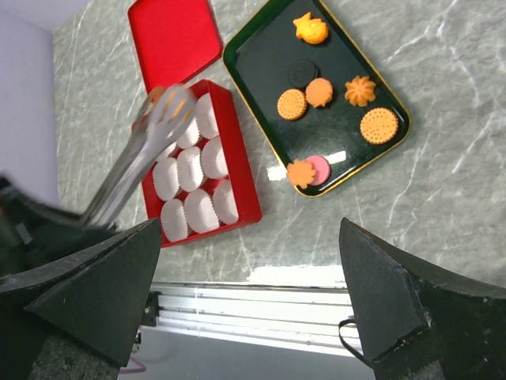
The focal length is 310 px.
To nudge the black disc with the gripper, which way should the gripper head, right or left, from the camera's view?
Right.
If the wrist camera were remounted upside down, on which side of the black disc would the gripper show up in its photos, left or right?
Right.
